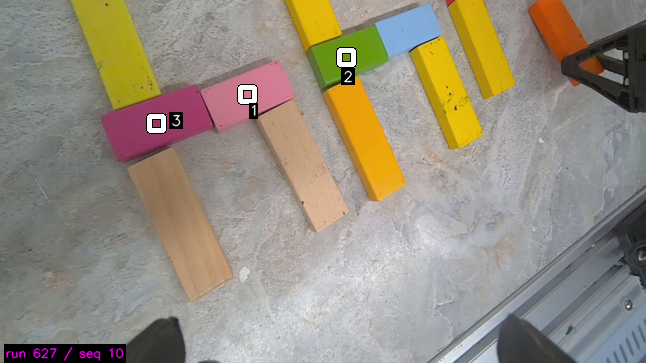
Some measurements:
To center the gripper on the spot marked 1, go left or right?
left

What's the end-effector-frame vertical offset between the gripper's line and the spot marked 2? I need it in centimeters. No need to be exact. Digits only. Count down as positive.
-2

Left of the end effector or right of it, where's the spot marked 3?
left

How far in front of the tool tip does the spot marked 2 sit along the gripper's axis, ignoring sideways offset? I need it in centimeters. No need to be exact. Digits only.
21

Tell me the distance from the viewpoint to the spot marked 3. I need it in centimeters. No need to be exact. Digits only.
22

